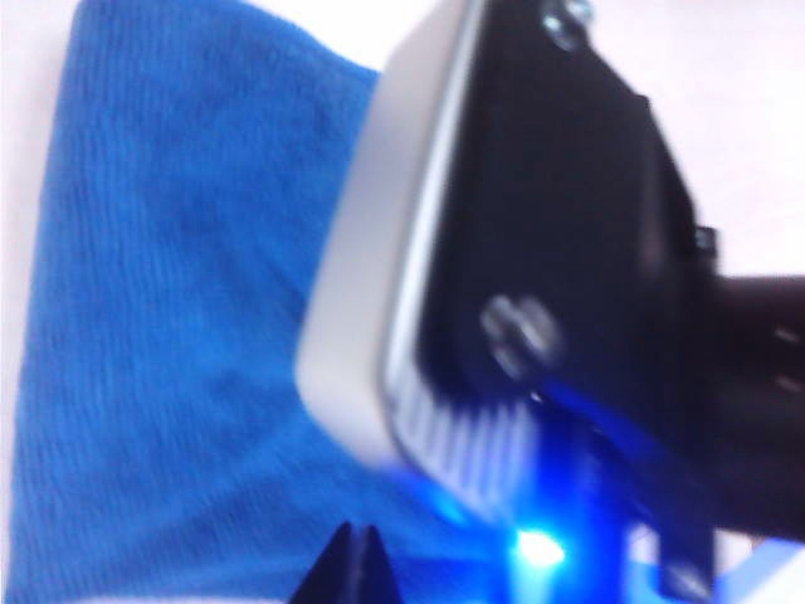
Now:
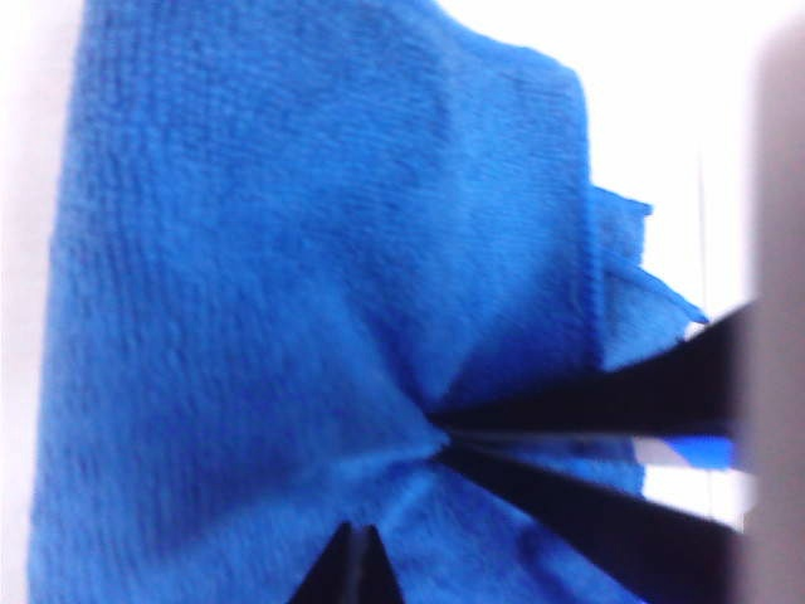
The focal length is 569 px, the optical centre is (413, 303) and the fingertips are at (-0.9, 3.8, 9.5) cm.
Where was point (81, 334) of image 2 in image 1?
[56, 245]
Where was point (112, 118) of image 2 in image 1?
[80, 106]
